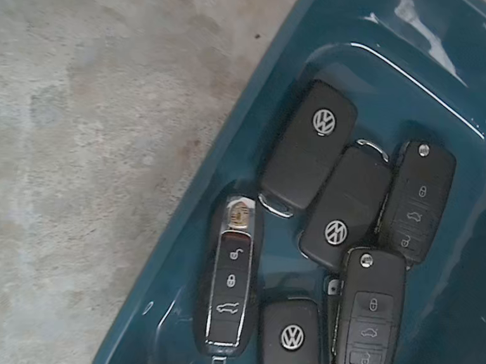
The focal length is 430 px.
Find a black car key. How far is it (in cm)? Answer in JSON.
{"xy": [429, 163], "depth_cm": 22.5}
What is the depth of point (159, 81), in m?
0.22
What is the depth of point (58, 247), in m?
0.21
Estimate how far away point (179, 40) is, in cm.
21.8
